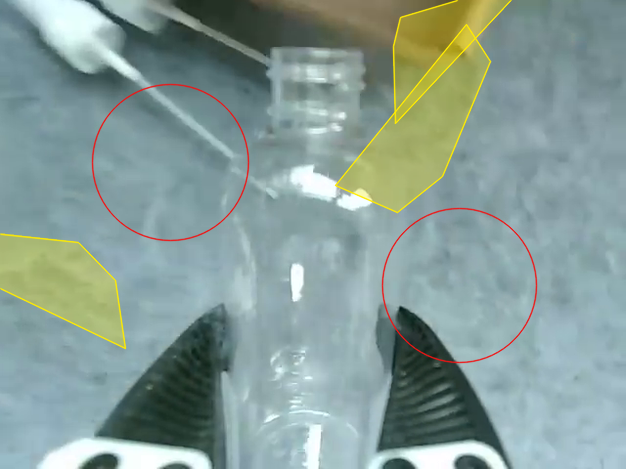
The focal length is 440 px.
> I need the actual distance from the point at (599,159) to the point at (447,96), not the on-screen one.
7 cm
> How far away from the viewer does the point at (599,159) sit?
20 cm
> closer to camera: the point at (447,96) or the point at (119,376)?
the point at (447,96)
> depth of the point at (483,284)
21 cm
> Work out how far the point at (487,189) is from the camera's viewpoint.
20 cm
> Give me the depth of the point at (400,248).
21 cm
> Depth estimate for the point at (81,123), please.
20 cm
